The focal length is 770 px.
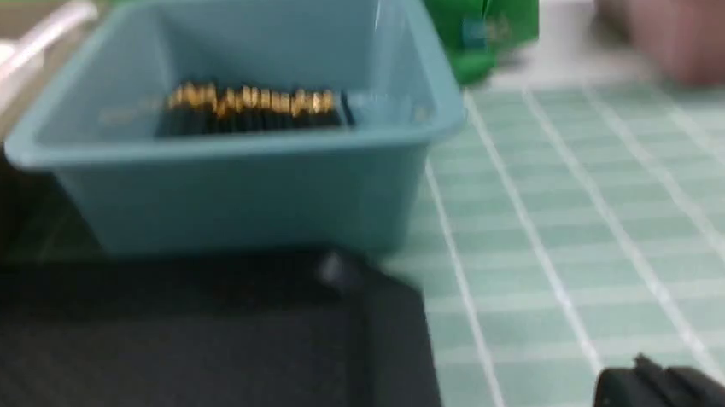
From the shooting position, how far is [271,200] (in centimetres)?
40.3

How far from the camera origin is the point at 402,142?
37.0 centimetres

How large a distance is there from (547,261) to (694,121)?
225 millimetres

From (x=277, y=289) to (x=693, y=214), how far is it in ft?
0.831

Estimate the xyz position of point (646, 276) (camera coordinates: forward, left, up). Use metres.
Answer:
(0.417, -0.153, -0.039)

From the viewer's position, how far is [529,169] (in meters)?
0.530

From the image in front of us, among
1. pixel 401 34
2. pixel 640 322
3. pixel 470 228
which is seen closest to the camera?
pixel 640 322

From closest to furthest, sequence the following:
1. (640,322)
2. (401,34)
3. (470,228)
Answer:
(640,322) < (470,228) < (401,34)

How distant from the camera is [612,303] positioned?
398 millimetres

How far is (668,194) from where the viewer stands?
489mm

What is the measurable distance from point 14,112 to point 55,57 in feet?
0.272

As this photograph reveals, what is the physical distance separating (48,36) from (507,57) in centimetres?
39.4

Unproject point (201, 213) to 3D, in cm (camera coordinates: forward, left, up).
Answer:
(41.0, 8.5, -0.5)

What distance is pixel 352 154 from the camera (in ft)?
1.251

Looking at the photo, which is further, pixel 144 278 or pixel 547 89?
pixel 547 89

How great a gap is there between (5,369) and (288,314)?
13.6 centimetres

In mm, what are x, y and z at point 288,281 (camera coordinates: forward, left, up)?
(416, 40, -42)

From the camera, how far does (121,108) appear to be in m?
0.516

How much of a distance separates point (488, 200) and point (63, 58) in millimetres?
283

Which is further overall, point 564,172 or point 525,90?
point 525,90

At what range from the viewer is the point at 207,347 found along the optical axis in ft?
1.226

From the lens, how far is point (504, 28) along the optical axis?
2.288 ft

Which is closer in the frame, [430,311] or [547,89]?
[430,311]
